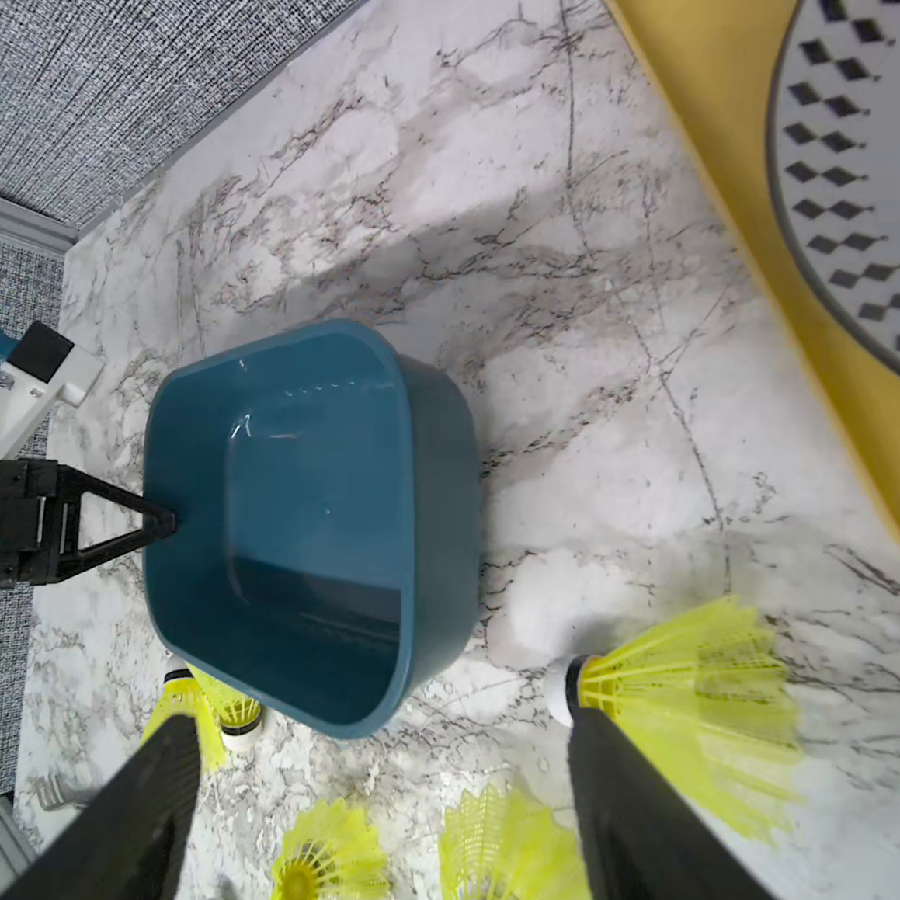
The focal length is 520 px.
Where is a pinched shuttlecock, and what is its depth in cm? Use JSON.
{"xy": [329, 894], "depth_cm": 27.6}
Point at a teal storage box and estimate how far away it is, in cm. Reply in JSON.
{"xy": [314, 467], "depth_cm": 33.7}
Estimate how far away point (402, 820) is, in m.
0.28
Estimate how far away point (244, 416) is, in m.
0.38
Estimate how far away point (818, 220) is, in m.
0.16
